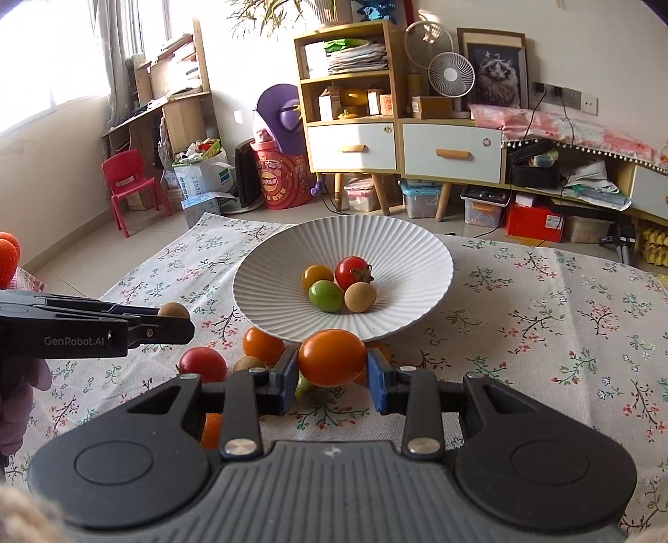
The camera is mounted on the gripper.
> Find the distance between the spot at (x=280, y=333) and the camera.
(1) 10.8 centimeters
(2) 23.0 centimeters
2
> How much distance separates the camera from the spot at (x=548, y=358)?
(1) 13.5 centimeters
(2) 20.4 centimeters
2
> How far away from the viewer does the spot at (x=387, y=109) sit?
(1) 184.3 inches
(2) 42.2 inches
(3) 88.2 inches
2
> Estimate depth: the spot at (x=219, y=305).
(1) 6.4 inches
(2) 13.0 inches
2
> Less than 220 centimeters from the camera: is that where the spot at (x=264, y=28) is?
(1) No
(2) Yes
2
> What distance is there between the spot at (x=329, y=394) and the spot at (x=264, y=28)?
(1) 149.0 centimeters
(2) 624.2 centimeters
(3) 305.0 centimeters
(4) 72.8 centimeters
1
